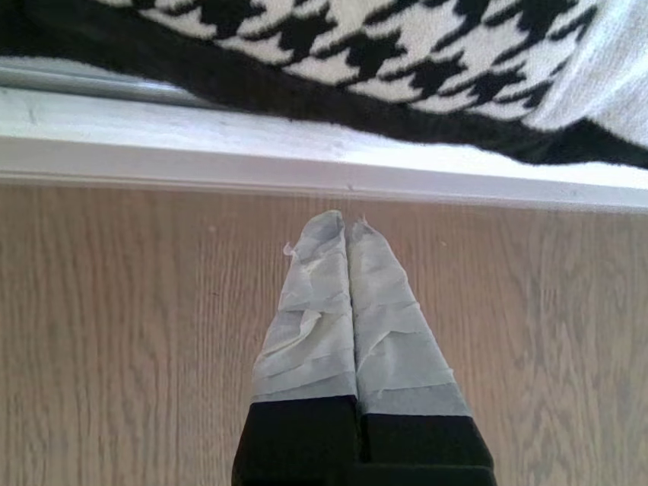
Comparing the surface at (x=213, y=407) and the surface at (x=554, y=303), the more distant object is the surface at (x=554, y=303).
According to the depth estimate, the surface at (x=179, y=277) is 30 cm from the camera.
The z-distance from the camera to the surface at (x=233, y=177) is 26 cm.
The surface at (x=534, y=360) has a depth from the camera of 42 cm.
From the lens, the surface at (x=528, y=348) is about 42 cm away.
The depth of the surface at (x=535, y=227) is 42 cm.
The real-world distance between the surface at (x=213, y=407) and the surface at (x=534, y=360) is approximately 27 cm.
